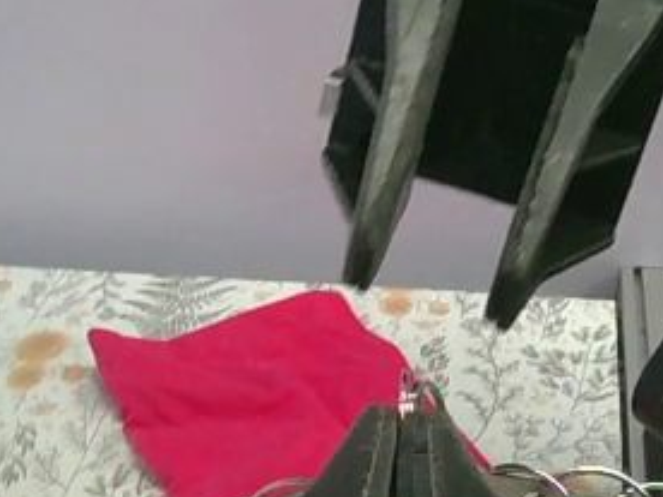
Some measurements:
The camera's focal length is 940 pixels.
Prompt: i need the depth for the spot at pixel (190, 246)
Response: 93.1 centimetres

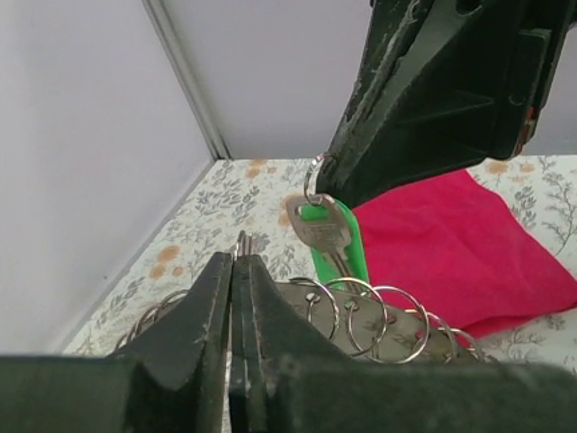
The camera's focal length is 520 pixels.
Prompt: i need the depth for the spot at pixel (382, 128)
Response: 17.1 centimetres

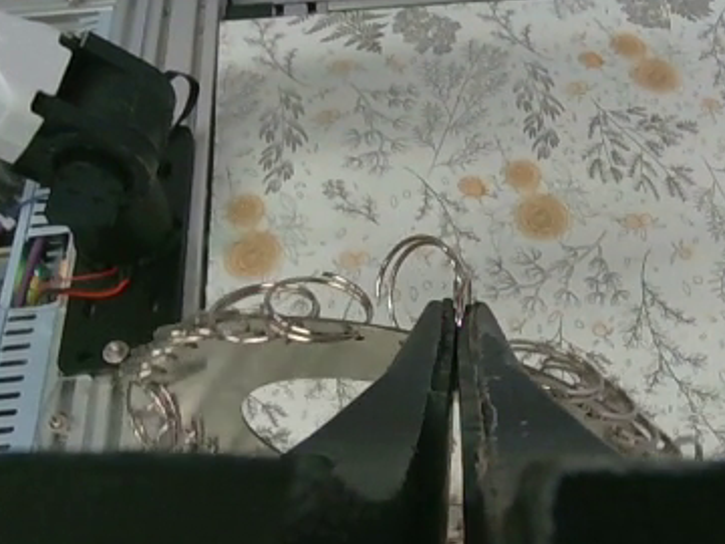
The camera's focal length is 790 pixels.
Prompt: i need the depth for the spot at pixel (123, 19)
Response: 69.6 centimetres

